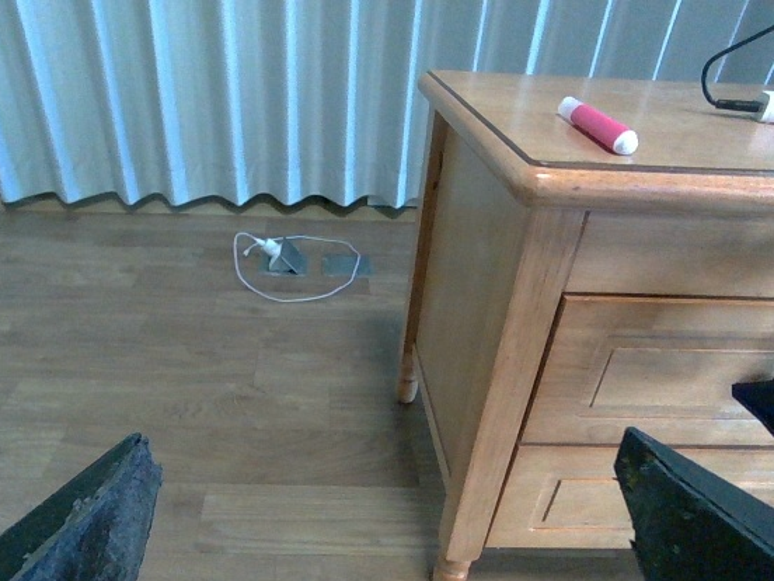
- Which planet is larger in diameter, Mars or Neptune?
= Neptune is larger in diameter than Mars.
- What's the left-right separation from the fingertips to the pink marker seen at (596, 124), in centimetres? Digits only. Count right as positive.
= 18.5
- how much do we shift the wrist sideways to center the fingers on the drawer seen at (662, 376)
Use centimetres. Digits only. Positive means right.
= 26.2
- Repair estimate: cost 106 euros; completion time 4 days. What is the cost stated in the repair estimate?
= The stated cost is 106 euros.
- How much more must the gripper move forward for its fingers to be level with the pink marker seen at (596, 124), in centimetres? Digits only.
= 34.4
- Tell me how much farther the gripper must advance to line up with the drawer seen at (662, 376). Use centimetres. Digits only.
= 29.4
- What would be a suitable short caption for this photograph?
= Wooden cabinet beside a curtain
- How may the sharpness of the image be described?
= Slightly soft and grainy
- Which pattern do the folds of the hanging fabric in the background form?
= Vertical pleats
